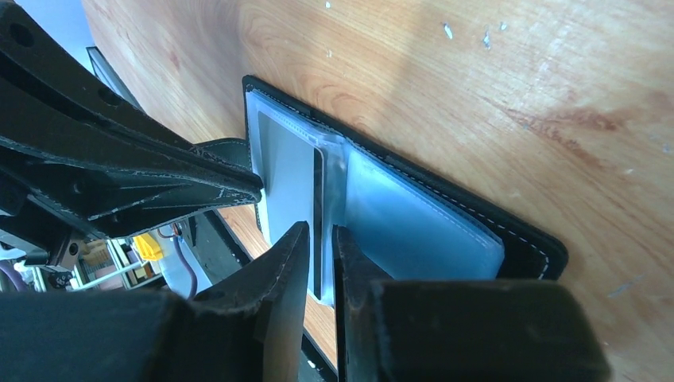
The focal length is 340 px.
Looking at the spot at (238, 223) and the spot at (470, 97), what sits nearer the lens is the spot at (470, 97).
Along the viewing axis, the spot at (324, 254) lies beyond the spot at (646, 339) by 8.0 cm.
The depth at the spot at (135, 232) is 17.7 cm.
Measured from the camera, the closer of the spot at (611, 103) and the spot at (118, 189) is the spot at (611, 103).
The Euclidean distance from the spot at (611, 103) to the spot at (470, 97) measures 3.0 cm.
